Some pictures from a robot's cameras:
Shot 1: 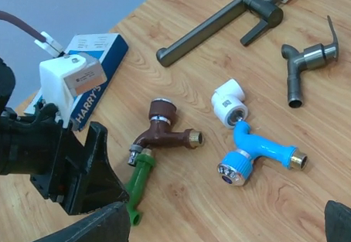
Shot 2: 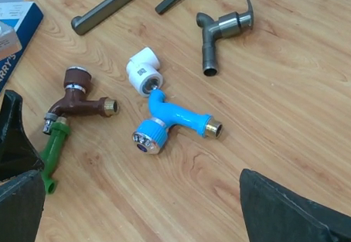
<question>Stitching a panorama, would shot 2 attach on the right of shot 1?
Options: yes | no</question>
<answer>yes</answer>
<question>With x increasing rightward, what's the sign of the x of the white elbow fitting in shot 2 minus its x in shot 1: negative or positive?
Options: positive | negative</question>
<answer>negative</answer>
